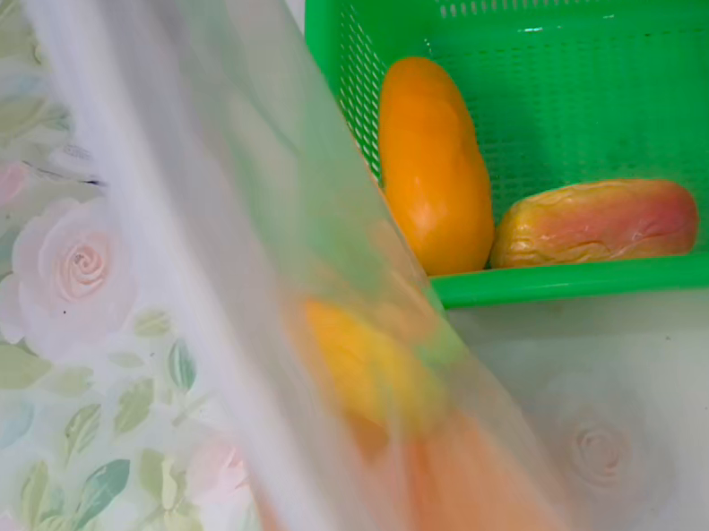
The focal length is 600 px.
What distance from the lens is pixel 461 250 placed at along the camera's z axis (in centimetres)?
33.5

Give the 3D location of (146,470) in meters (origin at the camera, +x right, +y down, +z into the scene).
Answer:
(-0.125, 0.121, 0.389)

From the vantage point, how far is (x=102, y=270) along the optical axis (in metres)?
0.45

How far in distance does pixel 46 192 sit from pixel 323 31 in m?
0.25

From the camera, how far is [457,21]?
0.44 metres

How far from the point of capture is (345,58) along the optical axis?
0.37m

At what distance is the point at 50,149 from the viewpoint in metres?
0.50

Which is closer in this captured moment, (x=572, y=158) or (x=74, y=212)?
(x=572, y=158)

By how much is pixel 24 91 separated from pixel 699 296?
51.1 cm

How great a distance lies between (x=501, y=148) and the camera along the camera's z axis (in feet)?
1.35

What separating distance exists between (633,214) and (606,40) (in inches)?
6.22

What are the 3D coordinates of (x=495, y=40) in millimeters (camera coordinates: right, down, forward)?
(104, -148, 442)

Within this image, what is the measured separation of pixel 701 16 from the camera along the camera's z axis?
40.9cm

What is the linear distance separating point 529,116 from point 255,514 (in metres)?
0.30

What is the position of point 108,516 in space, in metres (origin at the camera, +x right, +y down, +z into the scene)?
(-0.146, 0.145, 0.384)

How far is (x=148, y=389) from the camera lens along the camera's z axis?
41.0cm

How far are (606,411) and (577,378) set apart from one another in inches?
0.99

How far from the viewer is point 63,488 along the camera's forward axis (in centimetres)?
39.9

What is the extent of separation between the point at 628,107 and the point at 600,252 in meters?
0.13
